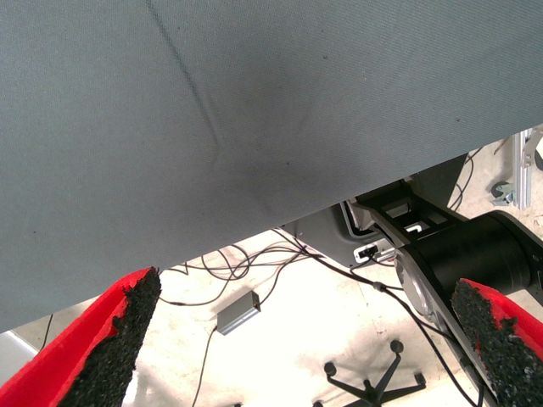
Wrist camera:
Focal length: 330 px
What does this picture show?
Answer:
It shows a gripper's red and black fingers over a grey surface, with cables, black machinery and a chair base on the pale floor beyond.
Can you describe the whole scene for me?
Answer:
A large, plain grey surface fills the upper part of the view, with a pale floor visible beyond its edge. On the floor are dark cables, a small grey box and the base of what looks like a swivel chair, while black machinery sits at the right. Two red gripper fingers with rough black pads poke in from the lower corners.
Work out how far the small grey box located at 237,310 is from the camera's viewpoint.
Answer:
approximately 144.4 cm
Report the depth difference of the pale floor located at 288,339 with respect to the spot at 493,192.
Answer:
approximately 29.9 cm
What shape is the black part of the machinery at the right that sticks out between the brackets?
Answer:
Roughly cylindrical
